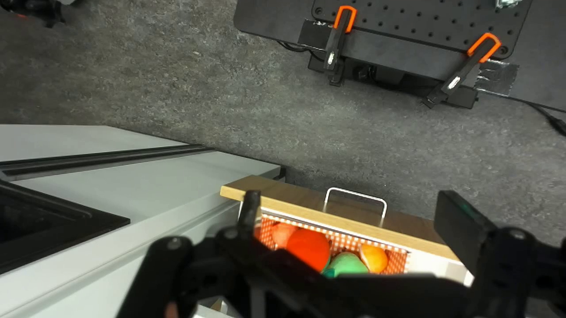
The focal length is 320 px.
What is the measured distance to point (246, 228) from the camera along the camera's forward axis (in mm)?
122

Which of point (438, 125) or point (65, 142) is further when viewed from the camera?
point (438, 125)

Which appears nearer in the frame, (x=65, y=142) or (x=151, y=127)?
(x=65, y=142)

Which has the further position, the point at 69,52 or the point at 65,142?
the point at 69,52

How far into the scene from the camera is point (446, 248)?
477 millimetres

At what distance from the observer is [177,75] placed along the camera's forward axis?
1539 mm

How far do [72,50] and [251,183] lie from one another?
1.599 metres

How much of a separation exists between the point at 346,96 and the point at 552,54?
86.7cm

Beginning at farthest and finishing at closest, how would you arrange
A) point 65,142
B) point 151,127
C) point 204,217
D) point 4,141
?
point 151,127
point 65,142
point 4,141
point 204,217

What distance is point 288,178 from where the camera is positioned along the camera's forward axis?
4.688ft

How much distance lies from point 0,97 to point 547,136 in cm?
261.0

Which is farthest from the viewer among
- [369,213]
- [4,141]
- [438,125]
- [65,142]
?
[438,125]

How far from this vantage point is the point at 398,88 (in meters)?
1.238

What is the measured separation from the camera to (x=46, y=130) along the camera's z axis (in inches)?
41.74

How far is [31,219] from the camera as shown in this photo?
0.479 m

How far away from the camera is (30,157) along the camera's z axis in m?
0.693

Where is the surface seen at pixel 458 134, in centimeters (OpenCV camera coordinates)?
(66.2, -9.5, 123.4)

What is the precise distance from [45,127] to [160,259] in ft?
4.250

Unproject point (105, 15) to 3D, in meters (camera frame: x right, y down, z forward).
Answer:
(-0.894, -0.719, 1.619)

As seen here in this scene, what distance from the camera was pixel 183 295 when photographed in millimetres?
97

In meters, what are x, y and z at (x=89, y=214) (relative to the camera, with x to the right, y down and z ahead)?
(-0.282, 0.081, 0.471)

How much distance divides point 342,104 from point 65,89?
143.8cm

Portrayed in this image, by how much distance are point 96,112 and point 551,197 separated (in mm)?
2016
